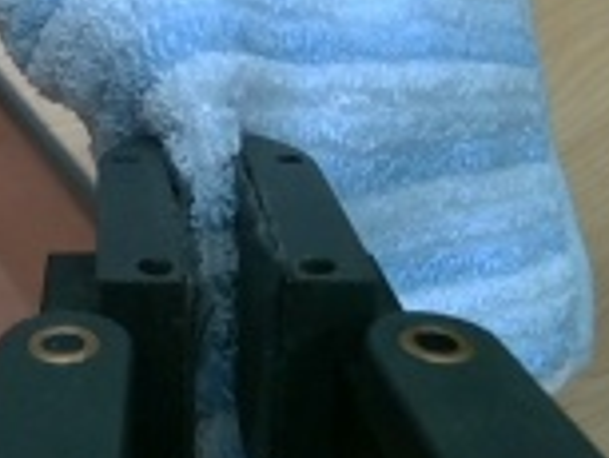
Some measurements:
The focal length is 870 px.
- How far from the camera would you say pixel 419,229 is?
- Around 138 mm.
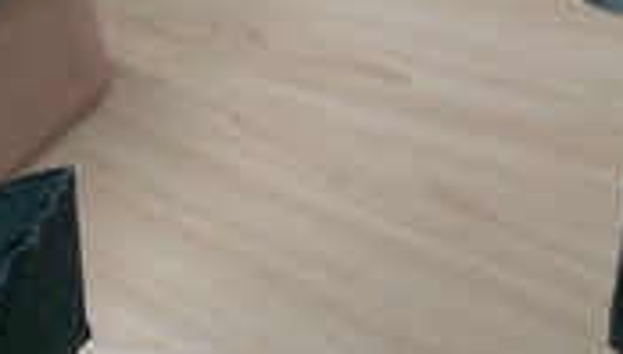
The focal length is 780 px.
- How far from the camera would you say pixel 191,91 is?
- Around 331 mm.
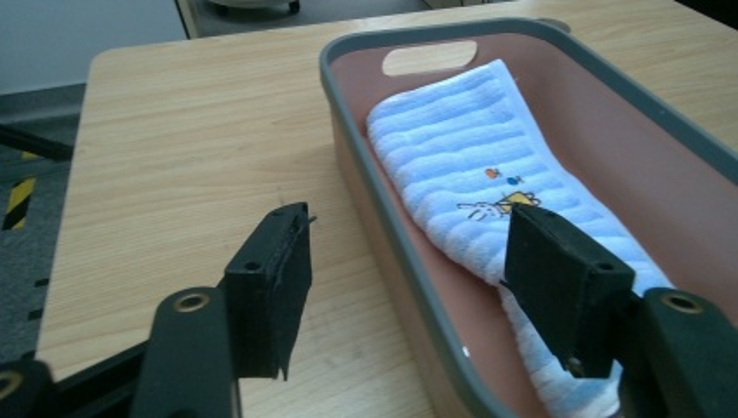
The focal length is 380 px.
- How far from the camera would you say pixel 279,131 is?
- Around 336 mm.
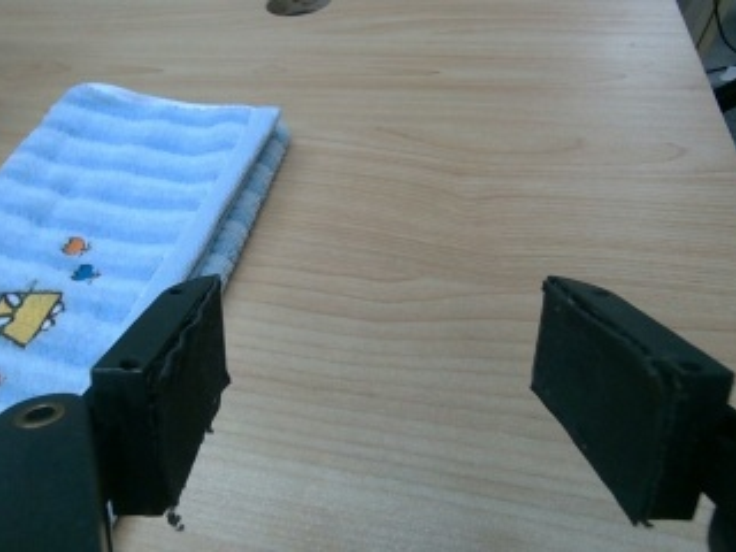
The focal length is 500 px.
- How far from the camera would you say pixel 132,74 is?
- Around 313 mm.
